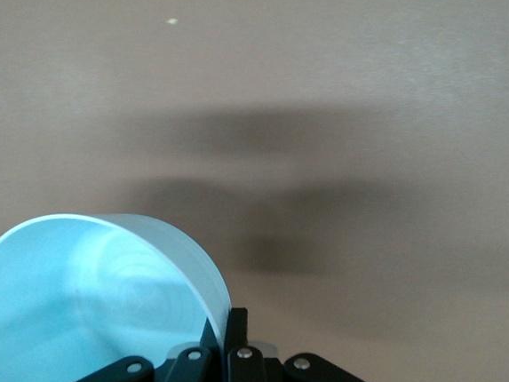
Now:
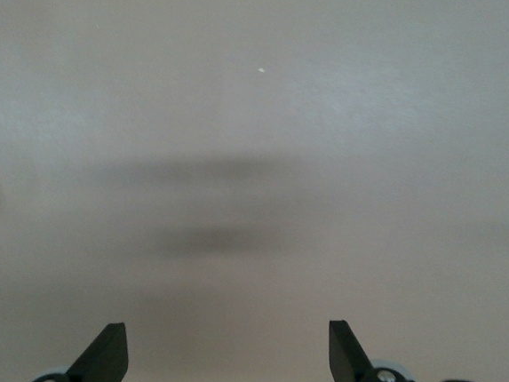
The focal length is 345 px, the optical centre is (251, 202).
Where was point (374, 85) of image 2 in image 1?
[372, 51]
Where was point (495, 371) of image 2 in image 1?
out of view
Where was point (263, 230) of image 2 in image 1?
hidden
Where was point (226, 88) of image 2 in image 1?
[116, 61]
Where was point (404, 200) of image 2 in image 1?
[421, 264]
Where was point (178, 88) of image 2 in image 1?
[48, 62]
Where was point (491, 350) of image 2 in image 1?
out of view
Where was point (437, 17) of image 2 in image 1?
out of view
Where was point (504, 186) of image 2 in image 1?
out of view
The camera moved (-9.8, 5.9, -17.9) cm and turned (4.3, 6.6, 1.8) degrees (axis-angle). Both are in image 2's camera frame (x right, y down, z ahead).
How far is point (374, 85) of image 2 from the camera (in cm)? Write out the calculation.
Match in image 1: (372, 51)
Lens distortion: small
With the camera's turn undone = (372, 51) rotated by (-4.3, -6.6, -1.8) degrees = (322, 82)
Parallax in x = 322 - 374 = -52 px
Pixels from centre = 322 - 251 = 71 px
Depth = (focal length × move right - pixels from centre × move ahead) / parallax = (345 × (-9.8) - 71 × (-17.9)) / (-52) = (-3381 - (-1270.9)) / (-52) = -2110.1 / (-52) = 40.6 cm
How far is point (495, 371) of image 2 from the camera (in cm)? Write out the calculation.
Match in image 1: out of view, so can't triangulate
Estimated depth ≈ 44.5 cm
